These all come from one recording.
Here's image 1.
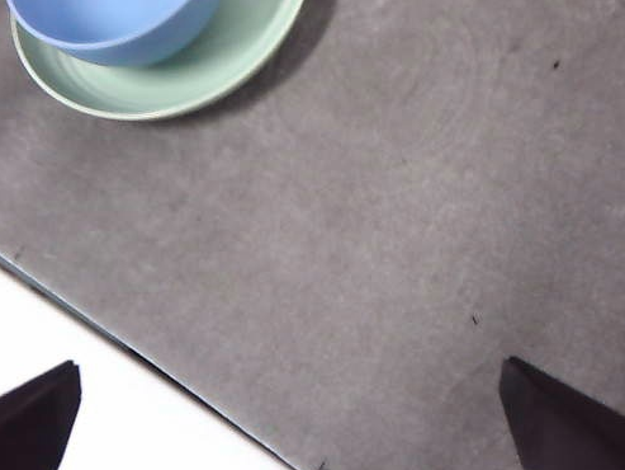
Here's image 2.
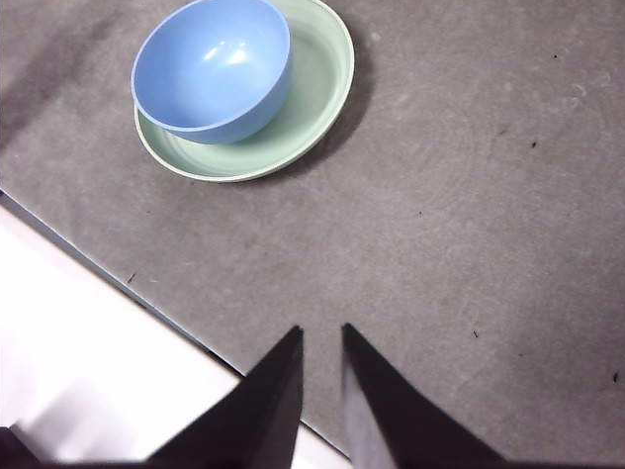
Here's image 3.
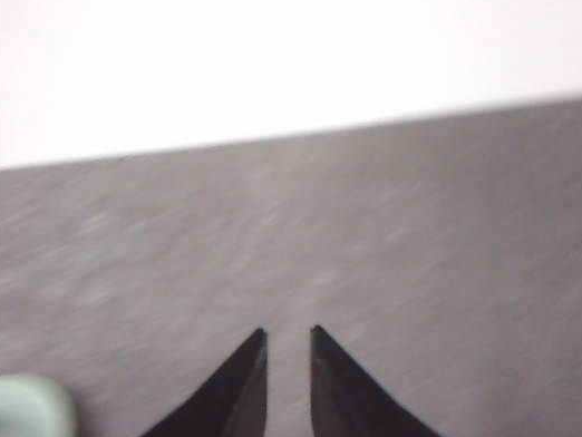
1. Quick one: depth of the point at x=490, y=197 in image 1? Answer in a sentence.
From the lens, the point at x=490, y=197 in image 1 is about 0.308 metres away.
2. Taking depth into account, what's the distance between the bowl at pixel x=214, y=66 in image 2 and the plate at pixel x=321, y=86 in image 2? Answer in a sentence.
Measured point to point, the bowl at pixel x=214, y=66 in image 2 and the plate at pixel x=321, y=86 in image 2 are 0.109 metres apart.
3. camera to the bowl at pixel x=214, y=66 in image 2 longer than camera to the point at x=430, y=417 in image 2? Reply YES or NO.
YES
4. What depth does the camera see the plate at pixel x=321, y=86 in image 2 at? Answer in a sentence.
The camera is separated from the plate at pixel x=321, y=86 in image 2 by 0.383 metres.
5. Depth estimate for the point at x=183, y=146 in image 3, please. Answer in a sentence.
The estimated depth of the point at x=183, y=146 in image 3 from the camera is 0.852 metres.
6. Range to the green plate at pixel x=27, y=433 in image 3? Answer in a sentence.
From where the picture was taken, the green plate at pixel x=27, y=433 in image 3 is about 0.378 metres away.
